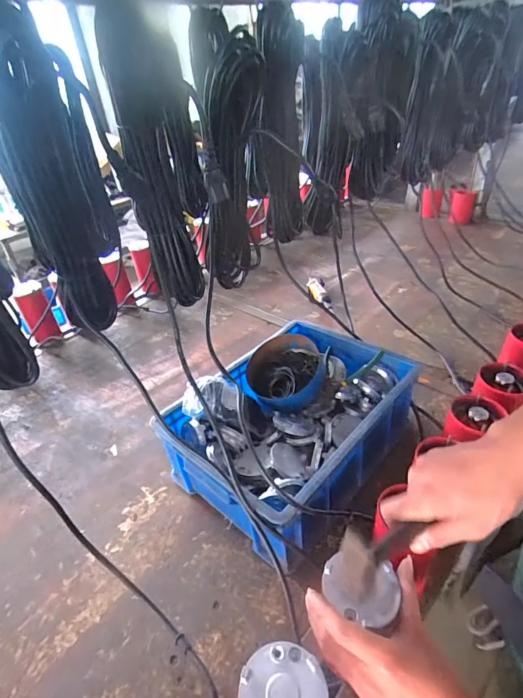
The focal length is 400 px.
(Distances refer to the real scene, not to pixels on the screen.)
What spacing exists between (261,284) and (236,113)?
817 millimetres

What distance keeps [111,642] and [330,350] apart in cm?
60.8

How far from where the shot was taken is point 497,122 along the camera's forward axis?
1267 millimetres

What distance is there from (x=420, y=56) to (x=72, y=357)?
1.143m

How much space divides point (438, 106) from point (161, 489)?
1.120 metres

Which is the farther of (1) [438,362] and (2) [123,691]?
(1) [438,362]

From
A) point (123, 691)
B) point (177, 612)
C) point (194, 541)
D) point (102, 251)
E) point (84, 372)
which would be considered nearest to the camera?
point (123, 691)

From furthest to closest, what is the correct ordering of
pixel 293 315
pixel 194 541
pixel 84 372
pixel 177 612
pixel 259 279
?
pixel 259 279, pixel 293 315, pixel 84 372, pixel 194 541, pixel 177 612

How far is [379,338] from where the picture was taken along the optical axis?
3.526 feet

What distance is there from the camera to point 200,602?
563mm

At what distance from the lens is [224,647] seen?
51.7 centimetres

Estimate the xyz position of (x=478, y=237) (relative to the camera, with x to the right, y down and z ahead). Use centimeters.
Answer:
(89.0, -45.9, 162.8)

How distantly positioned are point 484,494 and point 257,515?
27.1cm

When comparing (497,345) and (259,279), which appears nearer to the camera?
(497,345)

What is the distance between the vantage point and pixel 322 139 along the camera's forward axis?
773 millimetres

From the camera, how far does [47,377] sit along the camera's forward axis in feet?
3.459

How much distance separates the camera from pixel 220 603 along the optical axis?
1.831 ft

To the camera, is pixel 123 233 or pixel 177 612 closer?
pixel 177 612

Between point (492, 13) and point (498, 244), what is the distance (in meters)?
0.794

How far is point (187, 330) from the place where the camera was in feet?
3.951

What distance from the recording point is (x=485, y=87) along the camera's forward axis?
1.167 meters

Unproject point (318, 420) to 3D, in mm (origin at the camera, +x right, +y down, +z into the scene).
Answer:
(104, 129, 718)

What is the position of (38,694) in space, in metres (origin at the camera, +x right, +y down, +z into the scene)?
(-0.278, 0.431, 0.495)
